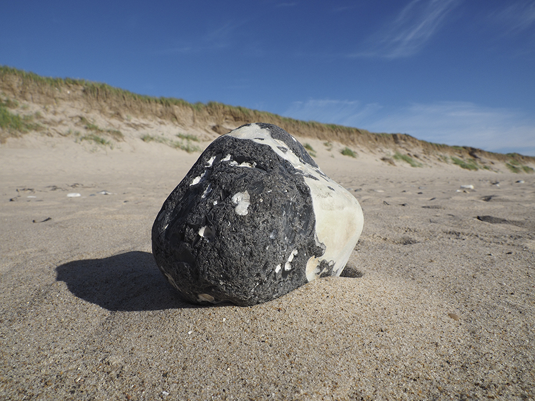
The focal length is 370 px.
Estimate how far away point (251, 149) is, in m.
0.21
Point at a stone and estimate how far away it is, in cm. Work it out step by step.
Position in the image: (254, 220)
Edges: (153, 251), (349, 192)
Span in pixels = √((349 - 153)² + (251 - 192)²) = 205 px
Actual span ≈ 10.5 cm
Depth = focal length · actual span / span in pixels = 370 · 10.5 / 205 = 19.0 cm
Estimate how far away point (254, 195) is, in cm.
18.6
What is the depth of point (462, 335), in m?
0.18
